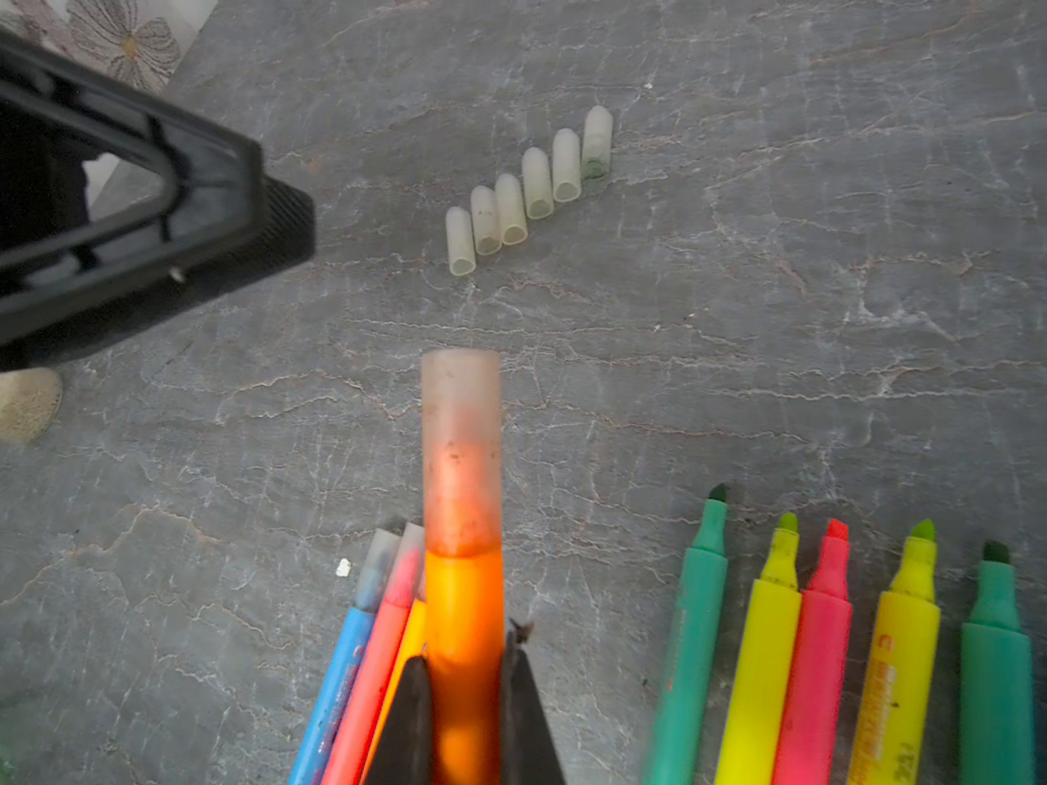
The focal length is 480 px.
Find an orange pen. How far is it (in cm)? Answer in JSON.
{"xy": [461, 375], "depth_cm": 9.1}
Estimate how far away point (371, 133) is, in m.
0.36
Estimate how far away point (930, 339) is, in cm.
18.8
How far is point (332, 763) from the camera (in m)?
0.21
